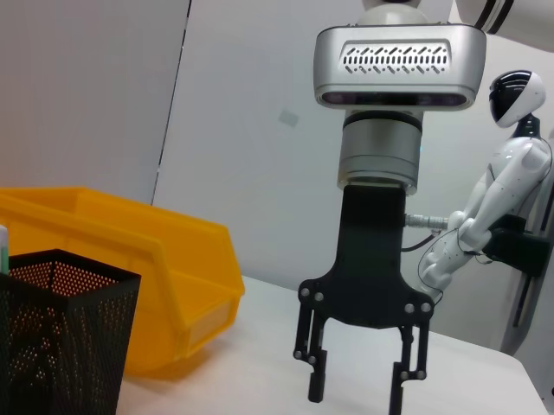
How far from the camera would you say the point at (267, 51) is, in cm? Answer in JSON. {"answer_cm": 84.3}
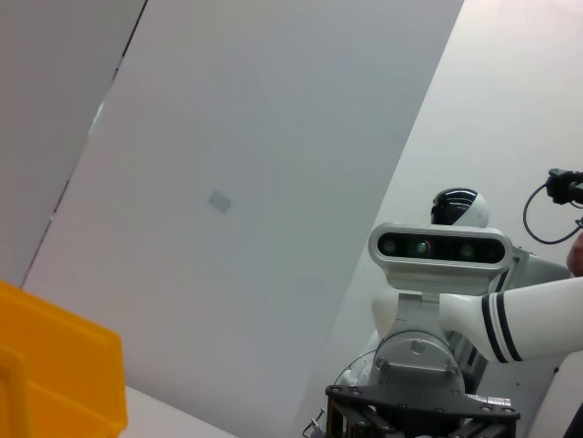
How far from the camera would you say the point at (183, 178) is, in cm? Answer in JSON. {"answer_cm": 81.2}
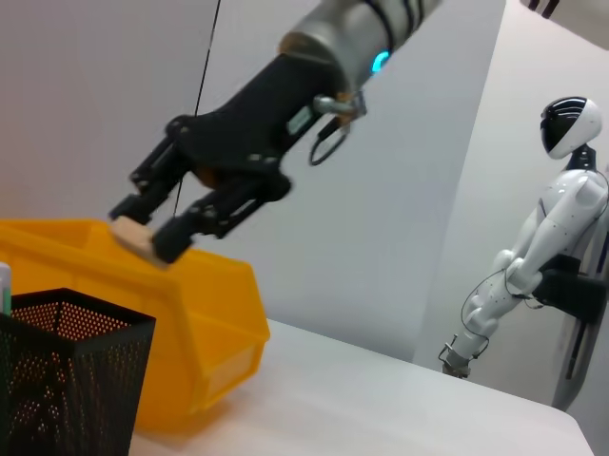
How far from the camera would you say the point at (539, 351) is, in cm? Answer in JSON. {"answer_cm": 243.0}
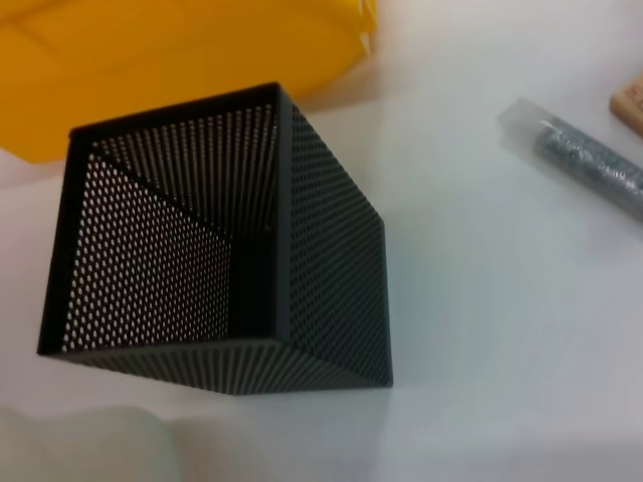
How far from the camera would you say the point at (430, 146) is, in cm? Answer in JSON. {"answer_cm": 27.1}
